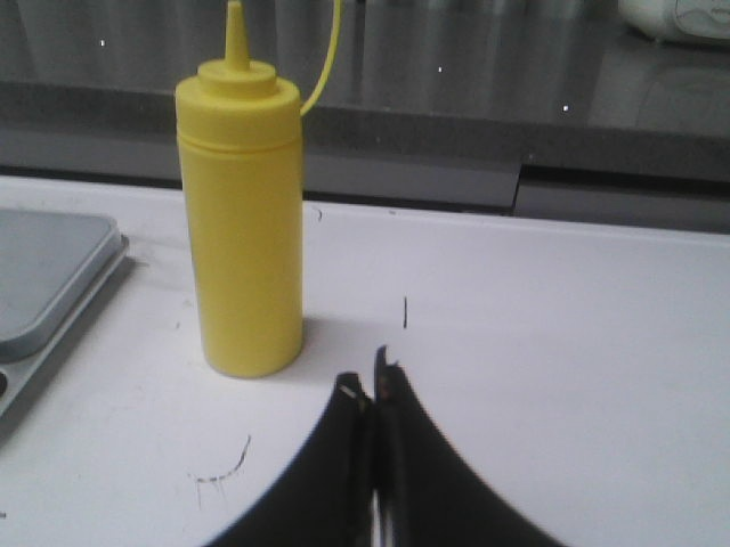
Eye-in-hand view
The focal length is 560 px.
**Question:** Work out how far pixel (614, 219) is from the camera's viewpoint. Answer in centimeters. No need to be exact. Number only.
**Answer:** 54

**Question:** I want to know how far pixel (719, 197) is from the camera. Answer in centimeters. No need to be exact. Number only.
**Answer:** 52

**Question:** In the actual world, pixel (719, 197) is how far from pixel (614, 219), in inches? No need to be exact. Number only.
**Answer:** 4

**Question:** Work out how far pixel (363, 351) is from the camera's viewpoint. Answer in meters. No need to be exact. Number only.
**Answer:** 0.37

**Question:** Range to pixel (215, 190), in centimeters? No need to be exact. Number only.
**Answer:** 27

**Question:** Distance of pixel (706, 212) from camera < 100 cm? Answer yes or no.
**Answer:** yes

